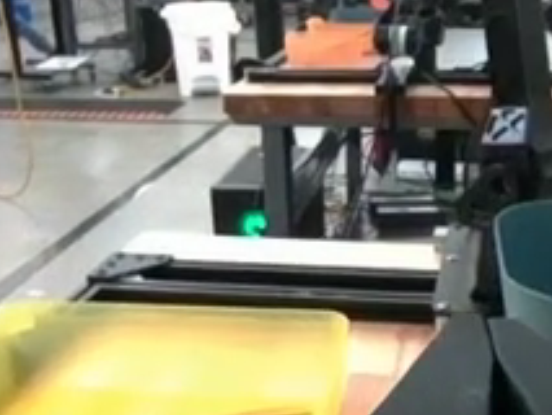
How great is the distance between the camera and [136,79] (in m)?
6.079

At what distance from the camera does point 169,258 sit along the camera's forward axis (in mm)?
860

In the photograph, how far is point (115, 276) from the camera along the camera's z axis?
2.698 ft

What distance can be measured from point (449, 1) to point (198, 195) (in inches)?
83.01

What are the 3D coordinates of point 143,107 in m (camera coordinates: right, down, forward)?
(-0.817, -0.639, 5.589)

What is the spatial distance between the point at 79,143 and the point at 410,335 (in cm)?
449.8

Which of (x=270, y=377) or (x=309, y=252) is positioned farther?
(x=309, y=252)

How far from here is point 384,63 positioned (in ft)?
6.253

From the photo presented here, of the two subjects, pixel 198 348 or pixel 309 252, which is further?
pixel 309 252

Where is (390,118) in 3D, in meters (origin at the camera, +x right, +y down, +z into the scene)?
(0.247, -0.191, 1.787)

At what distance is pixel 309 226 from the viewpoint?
7.766 ft

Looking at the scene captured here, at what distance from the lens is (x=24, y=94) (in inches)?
232.96

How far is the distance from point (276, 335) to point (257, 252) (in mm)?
238

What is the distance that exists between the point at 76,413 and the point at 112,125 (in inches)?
190.18

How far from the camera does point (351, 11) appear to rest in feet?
8.554

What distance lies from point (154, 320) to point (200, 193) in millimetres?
3382

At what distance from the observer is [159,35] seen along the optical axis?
5869 millimetres

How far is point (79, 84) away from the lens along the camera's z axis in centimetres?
609.9

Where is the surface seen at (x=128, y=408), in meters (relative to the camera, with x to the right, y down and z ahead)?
(-0.104, 0.146, 0.632)

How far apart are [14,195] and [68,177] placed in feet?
1.017
